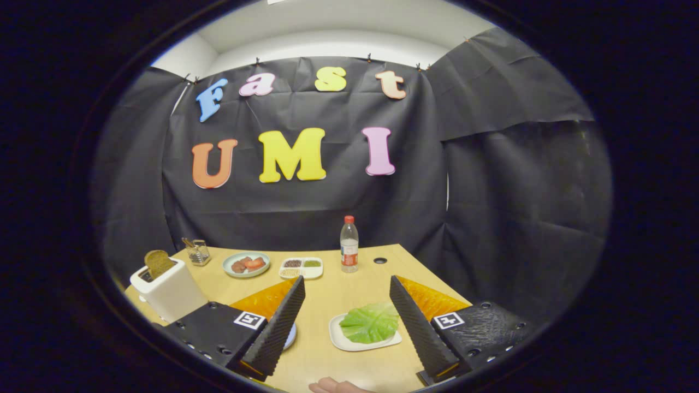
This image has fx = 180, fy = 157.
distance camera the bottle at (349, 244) Around 57.0 cm
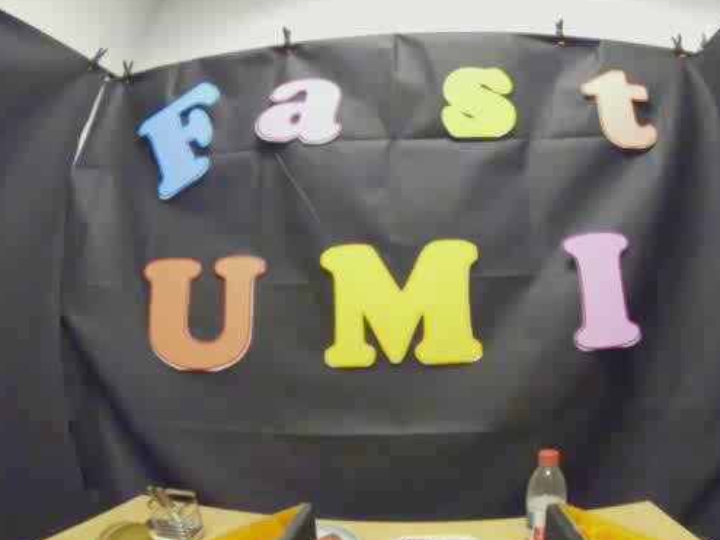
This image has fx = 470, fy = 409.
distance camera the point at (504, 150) Around 109.1 cm
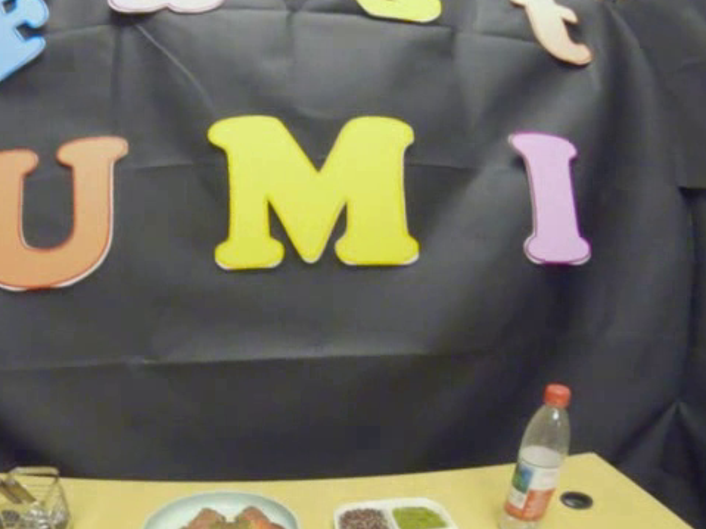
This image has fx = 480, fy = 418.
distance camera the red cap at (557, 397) Around 51.8 cm
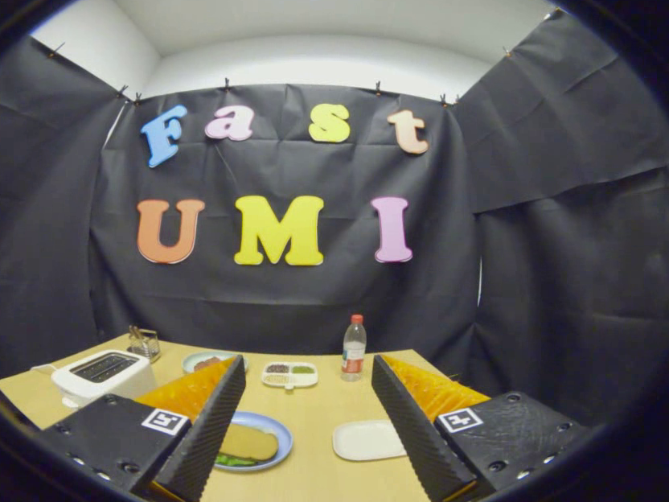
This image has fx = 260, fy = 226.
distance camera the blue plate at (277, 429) Around 37.2 cm
